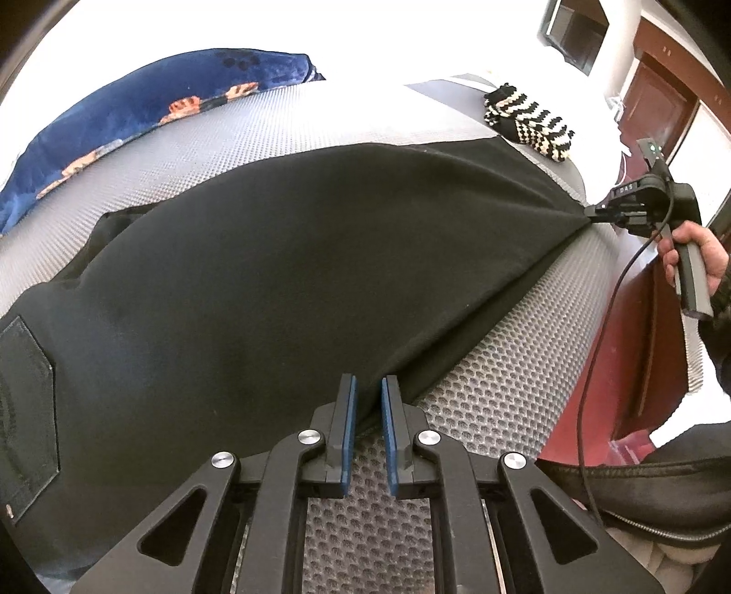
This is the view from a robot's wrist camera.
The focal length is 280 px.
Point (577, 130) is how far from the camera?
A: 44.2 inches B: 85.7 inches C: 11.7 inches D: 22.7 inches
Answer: D
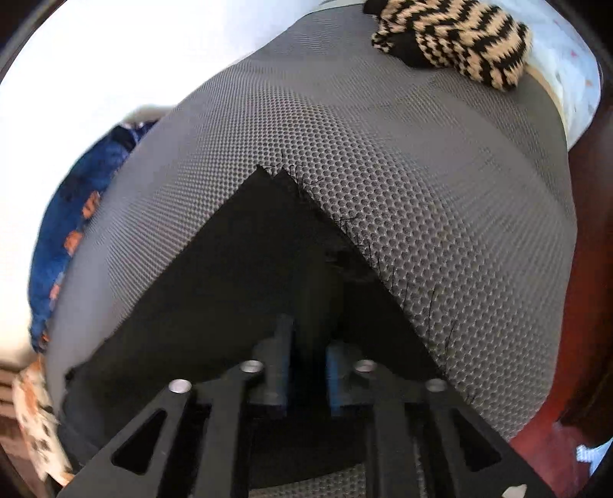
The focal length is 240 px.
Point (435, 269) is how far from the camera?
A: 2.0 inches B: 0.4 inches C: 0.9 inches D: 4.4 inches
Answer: D
